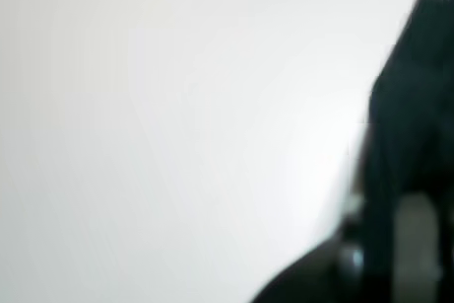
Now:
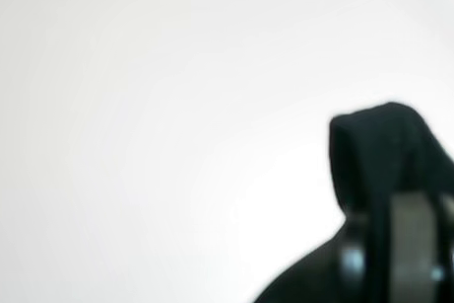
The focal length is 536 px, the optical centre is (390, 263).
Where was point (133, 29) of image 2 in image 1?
out of view
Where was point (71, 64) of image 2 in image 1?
out of view
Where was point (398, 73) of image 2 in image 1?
out of view
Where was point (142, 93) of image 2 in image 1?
out of view
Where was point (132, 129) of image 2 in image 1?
out of view
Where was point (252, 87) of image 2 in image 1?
out of view
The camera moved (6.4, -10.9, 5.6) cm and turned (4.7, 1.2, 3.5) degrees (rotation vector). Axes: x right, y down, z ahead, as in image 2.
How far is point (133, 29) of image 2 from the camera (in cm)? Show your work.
Same point in image 1: out of view, so can't triangulate
Estimated depth ≈ 18.0 cm
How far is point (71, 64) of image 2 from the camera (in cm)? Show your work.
Same point in image 1: out of view, so can't triangulate
Estimated depth ≈ 17.3 cm
